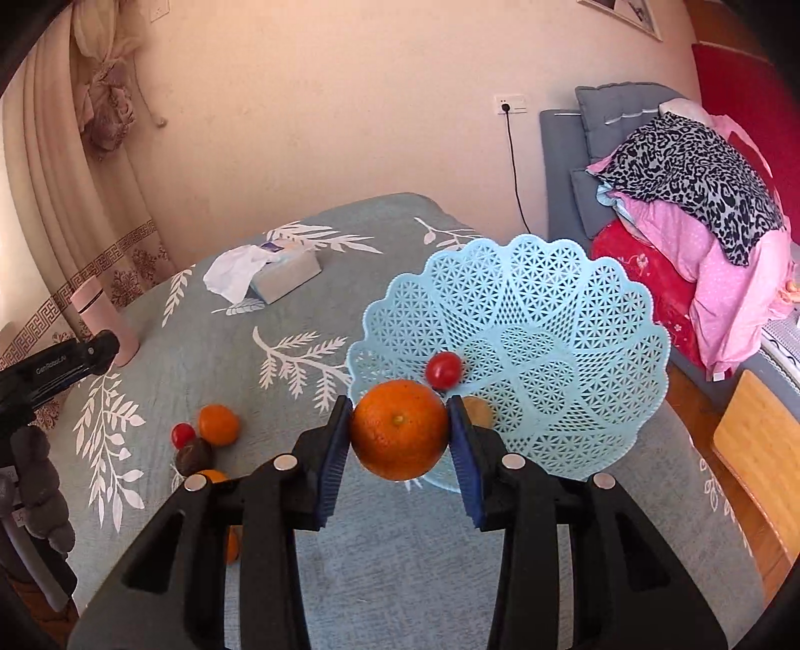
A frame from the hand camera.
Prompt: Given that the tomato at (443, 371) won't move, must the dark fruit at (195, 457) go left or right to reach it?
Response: right

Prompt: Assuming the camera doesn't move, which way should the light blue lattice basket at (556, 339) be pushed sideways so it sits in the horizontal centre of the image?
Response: left

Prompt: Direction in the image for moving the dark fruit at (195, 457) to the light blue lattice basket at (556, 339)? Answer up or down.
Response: up

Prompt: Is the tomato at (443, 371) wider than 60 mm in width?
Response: no

